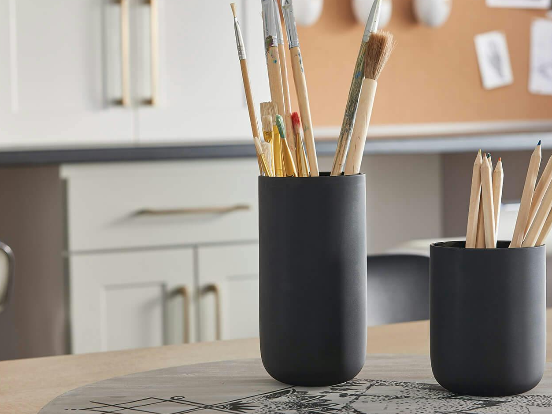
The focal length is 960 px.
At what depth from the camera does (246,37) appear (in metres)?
2.51

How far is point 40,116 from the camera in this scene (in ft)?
7.53

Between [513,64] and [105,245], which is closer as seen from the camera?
[105,245]

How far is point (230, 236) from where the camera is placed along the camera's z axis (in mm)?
2261

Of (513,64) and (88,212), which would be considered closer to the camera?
(88,212)

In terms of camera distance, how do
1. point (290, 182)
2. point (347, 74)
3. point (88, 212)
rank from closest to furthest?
1. point (290, 182)
2. point (88, 212)
3. point (347, 74)

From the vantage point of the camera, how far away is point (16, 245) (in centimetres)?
239

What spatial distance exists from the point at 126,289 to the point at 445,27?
1508mm

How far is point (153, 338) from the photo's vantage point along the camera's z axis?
87.4 inches

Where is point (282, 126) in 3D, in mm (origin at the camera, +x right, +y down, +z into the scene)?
(5, -58, 693)

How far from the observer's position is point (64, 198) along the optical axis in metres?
2.12

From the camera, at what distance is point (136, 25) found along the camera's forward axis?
237 centimetres

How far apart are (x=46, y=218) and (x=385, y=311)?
1200 millimetres

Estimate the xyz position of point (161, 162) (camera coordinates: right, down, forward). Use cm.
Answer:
(-26, -10, 218)

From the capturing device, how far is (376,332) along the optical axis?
993 millimetres

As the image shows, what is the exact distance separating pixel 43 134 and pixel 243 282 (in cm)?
60

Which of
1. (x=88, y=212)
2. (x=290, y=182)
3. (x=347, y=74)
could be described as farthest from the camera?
(x=347, y=74)

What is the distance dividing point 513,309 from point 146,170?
1.60 m

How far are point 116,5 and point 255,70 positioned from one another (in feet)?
1.33

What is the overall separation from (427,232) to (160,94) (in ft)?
3.79

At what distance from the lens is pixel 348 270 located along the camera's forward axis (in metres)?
0.68

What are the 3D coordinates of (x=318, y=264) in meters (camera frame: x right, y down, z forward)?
(0.03, 0.04, 0.67)

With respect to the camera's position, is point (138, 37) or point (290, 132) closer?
point (290, 132)
